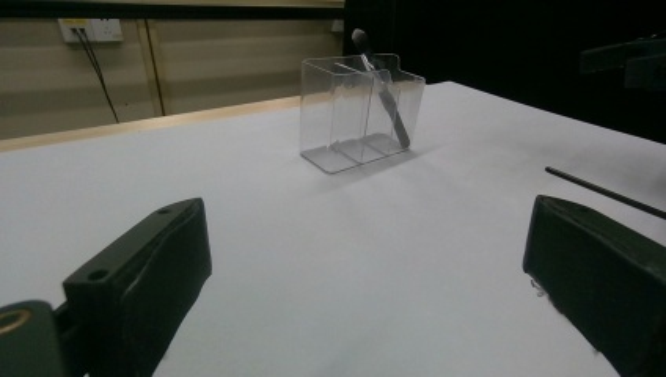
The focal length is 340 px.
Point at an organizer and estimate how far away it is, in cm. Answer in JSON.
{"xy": [357, 110], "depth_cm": 32.5}
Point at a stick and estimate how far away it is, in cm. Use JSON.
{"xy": [603, 192], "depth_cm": 35.7}
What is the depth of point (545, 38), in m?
0.935
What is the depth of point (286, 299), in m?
0.212
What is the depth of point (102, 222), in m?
0.260
